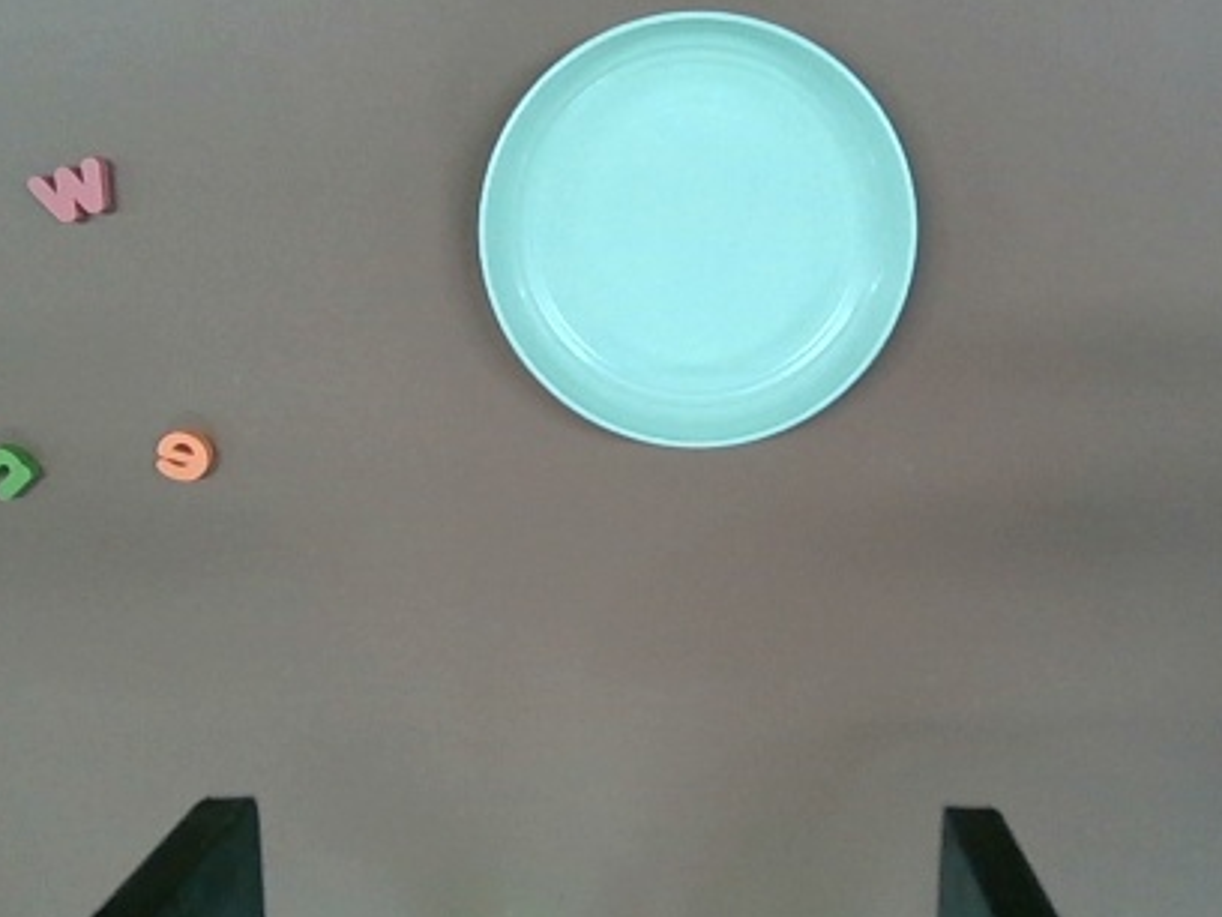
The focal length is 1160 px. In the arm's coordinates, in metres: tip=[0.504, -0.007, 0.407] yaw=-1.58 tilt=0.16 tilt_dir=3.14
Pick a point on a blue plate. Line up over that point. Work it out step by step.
Blue plate: at (696, 199)
Spot straight below the gripper: (655, 305)
Gap right in the image ≈ 0.021 m
Gap up in the image ≈ 0.050 m
Image right, in the arm's axes = (cos(yaw), sin(yaw)) = (cos(-1.58), sin(-1.58)) = (-0.009, -1.000)
Image up, in the arm's axes = (-sin(yaw), cos(yaw)) = (1.000, -0.009)
Move = gap right · image right + gap up · image up = 0.021 · (-0.009, -1.000) + 0.050 · (1.000, -0.009) = (0.050, -0.021) m
Target = tip + move = (0.504, -0.007) + (0.050, -0.021) = (0.554, -0.028) m
Distance to move = √(0.050² + (-0.021)²) = 0.054 m
Lined up before moving (within 0.02 m)? 0.054 ≥ 0.02, so no
